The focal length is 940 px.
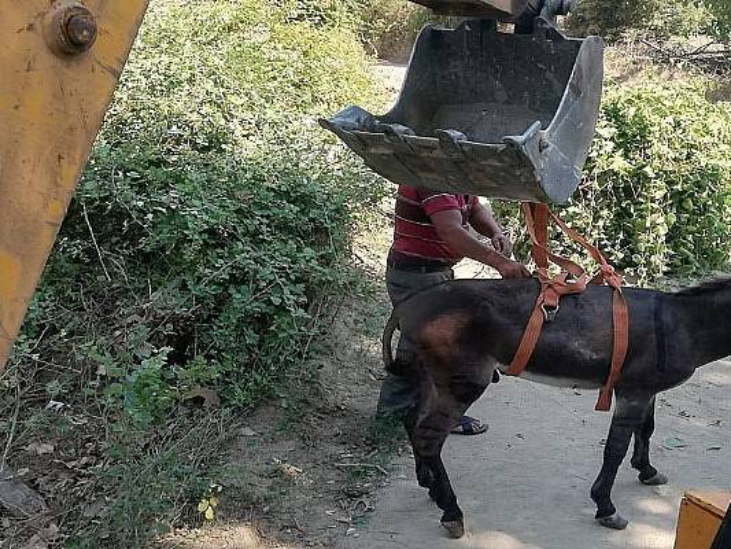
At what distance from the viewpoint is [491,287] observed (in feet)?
15.3

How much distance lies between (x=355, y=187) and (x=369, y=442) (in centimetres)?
202

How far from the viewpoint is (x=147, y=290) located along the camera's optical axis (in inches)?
231

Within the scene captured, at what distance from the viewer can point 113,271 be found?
594cm

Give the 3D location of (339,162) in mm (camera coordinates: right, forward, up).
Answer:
(-197, 7126, 847)

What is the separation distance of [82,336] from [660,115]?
5629 millimetres

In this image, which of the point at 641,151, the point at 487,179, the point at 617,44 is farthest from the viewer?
the point at 617,44

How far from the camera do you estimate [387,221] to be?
30.0ft

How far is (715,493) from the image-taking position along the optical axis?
10.4ft

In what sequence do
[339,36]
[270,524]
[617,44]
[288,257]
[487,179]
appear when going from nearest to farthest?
[487,179] → [270,524] → [288,257] → [339,36] → [617,44]

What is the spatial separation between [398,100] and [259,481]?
2.86 meters

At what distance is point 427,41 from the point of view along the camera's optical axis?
296 centimetres

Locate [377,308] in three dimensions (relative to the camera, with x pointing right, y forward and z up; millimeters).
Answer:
(99, 7504, -269)

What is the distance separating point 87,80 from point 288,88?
796cm

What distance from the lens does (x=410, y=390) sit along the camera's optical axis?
572cm

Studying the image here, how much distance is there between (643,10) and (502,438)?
1629cm

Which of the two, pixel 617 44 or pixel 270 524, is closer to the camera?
pixel 270 524

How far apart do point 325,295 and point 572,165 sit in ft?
12.5

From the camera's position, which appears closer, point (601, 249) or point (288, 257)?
point (288, 257)

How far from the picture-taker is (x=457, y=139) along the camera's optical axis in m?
2.41

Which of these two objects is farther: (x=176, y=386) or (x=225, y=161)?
(x=225, y=161)

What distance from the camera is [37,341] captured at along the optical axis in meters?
5.47

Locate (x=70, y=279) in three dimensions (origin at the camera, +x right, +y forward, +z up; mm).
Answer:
(-1851, 5954, -30)
